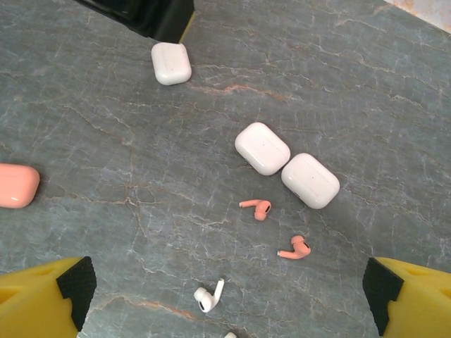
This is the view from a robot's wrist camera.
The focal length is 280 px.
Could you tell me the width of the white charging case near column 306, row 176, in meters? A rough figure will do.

0.06 m.

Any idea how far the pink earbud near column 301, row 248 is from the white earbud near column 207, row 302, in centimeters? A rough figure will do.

10 cm.

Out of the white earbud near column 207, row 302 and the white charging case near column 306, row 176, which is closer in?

The white earbud.

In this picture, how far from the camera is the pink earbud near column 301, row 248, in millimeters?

273 mm.

